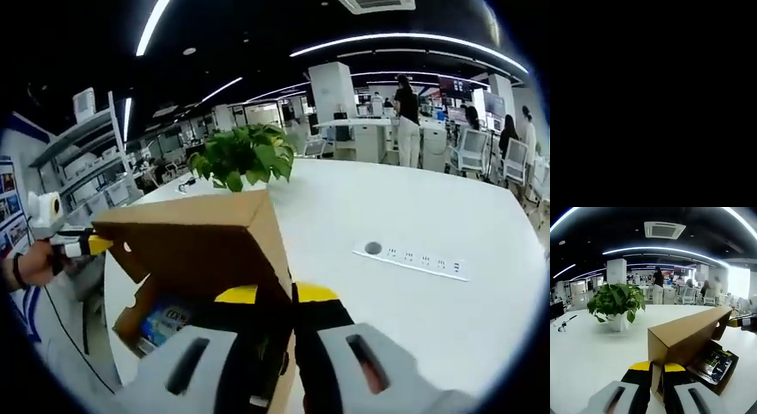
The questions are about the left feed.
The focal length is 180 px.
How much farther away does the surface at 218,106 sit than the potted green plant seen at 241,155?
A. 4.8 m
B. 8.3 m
A. 4.8 m

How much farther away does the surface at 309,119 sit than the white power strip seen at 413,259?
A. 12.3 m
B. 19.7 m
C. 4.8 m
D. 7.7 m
C. 4.8 m

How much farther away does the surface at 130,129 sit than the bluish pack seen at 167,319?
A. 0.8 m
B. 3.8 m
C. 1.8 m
B. 3.8 m

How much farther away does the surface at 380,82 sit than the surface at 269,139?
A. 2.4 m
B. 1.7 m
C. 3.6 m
C. 3.6 m

